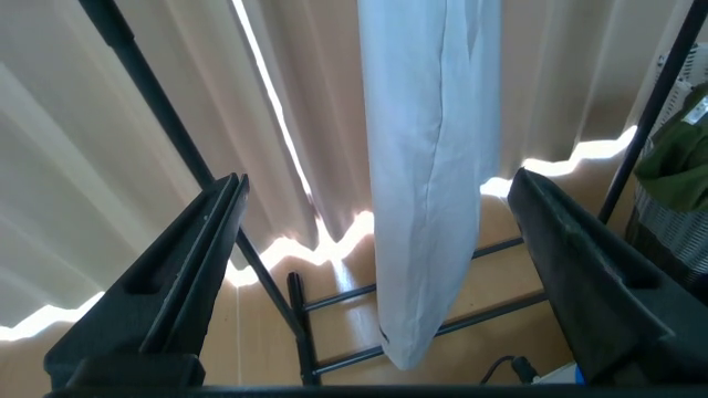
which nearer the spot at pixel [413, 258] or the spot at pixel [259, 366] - the spot at pixel [413, 258]
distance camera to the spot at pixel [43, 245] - 84 cm
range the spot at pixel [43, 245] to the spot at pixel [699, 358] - 110 cm
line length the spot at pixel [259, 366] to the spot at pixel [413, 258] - 65 cm
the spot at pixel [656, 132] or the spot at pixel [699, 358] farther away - the spot at pixel [656, 132]
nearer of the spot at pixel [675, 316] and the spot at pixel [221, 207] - the spot at pixel [675, 316]
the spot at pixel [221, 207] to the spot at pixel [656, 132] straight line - 78 cm
